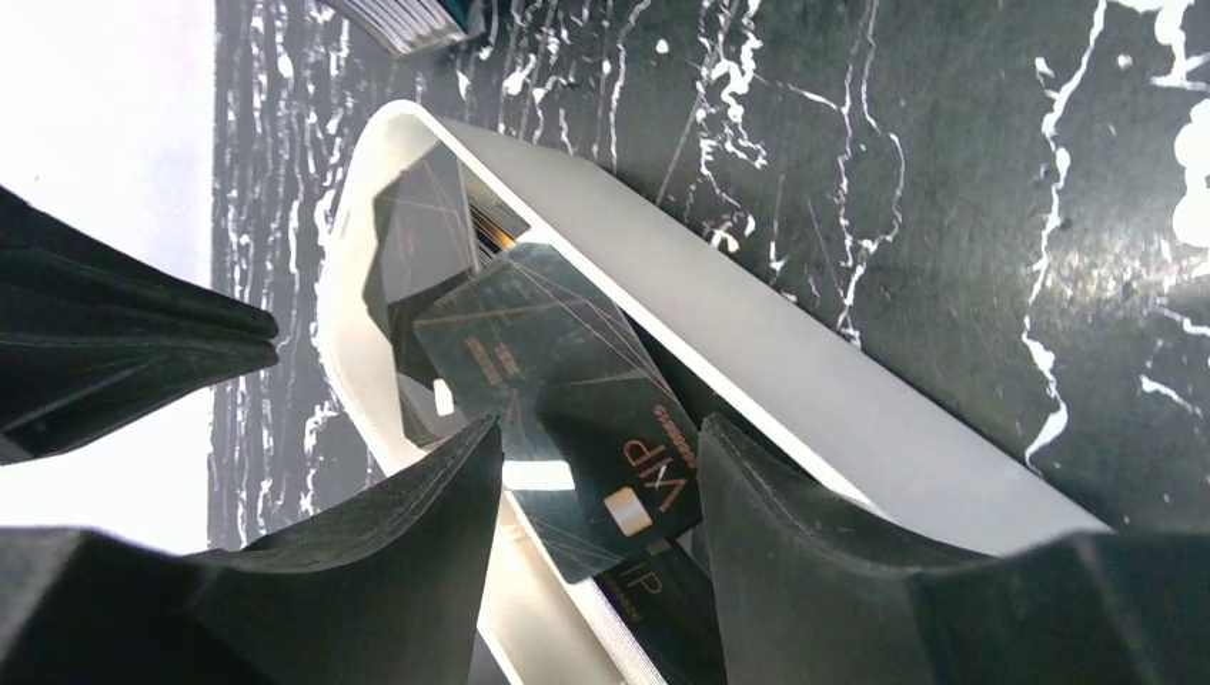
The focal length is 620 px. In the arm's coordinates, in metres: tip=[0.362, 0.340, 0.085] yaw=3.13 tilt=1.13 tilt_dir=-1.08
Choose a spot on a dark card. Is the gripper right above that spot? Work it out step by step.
Dark card: pixel (540, 357)
Spot straight below the gripper: (598, 427)
Gap right in the image: about -0.007 m
Gap up in the image: about 0.017 m
Image right, in the arm's axes = (cos(yaw), sin(yaw)) = (cos(3.13), sin(3.13)) = (-1.000, 0.012)
Image up, in the arm's axes = (-sin(yaw), cos(yaw)) = (-0.012, -1.000)
Move = gap right * image right + gap up * image up = -0.007 * (-1.000, 0.012) + 0.017 * (-0.012, -1.000) = (0.007, -0.017) m
New position = tip + move = (0.362, 0.340) + (0.007, -0.017) = (0.369, 0.323) m
Length of the move = sqrt(0.007^2 + (-0.017)^2) = 0.018 m
Lined up (within 0.02 m)? 0.018 < 0.02, so yes
